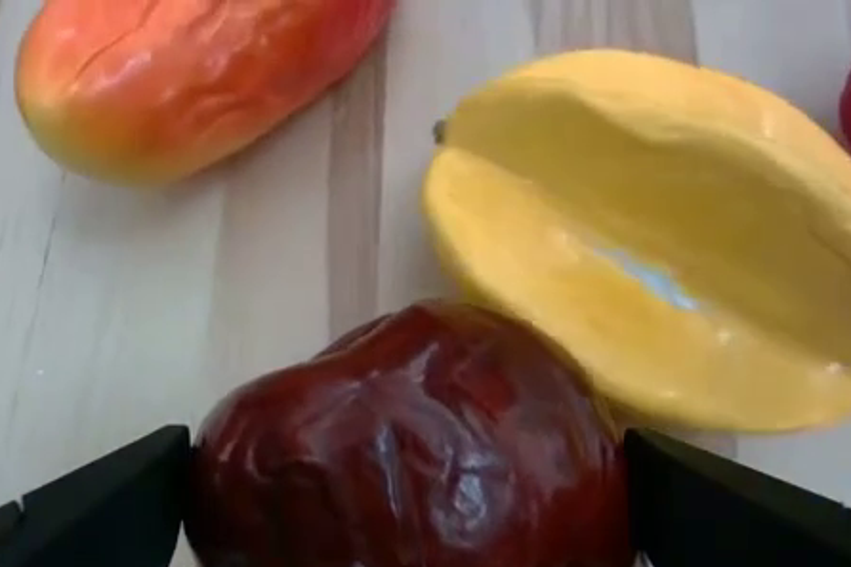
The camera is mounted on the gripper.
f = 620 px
Operator: Interpolating halfway from the orange fruit seen at column 187, row 77 toward the dark red fruit seen at column 411, row 501, is the new point to the left or right of where you started?
Robot: right
Operator: Turning the picture a quarter turn counterclockwise, is the dark red fruit seen at column 411, row 501 then above or below the yellow star fruit seen at column 685, row 268?
Robot: below
Operator: After rotating the image 180 degrees, does the yellow star fruit seen at column 685, row 268 appear to the left of the orange fruit seen at column 187, row 77?
Robot: yes
Operator: With fake shallow focus locked on the nearest part of the scene, which of the dark red fruit seen at column 411, row 501 or the orange fruit seen at column 187, row 77 would look softer?
Robot: the orange fruit
Operator: Would the orange fruit seen at column 187, row 77 take up less of the picture if it were relocated to the dark red fruit seen at column 411, row 501's position?
Robot: no
